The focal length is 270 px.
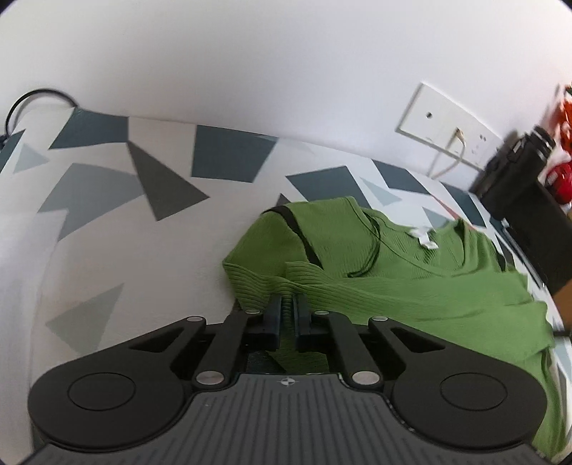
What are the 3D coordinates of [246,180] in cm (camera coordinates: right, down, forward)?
(-4.1, -5.8, 26.5)

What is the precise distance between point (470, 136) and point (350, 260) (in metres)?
0.419

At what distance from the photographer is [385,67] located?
0.300m

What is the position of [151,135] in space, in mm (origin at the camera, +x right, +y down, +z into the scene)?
(-158, -119, 266)

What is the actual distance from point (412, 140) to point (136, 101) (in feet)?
1.412

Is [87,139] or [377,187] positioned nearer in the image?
[87,139]

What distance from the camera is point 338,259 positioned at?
0.219 metres

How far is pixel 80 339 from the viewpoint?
0.378 ft

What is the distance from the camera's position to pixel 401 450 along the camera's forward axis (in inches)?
1.40

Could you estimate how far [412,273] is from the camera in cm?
24.0

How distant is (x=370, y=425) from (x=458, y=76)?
0.484 metres

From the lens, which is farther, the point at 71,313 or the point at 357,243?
the point at 357,243

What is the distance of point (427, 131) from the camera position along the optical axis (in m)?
0.390

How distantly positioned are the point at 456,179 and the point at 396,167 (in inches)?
7.46

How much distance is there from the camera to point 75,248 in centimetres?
15.1

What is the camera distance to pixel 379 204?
32.0 centimetres

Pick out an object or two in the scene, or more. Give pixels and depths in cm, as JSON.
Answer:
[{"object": "white label", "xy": [424, 238], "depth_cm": 28.5}, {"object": "white wall socket plate", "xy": [450, 122], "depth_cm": 37.8}]

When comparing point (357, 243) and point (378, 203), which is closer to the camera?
point (357, 243)
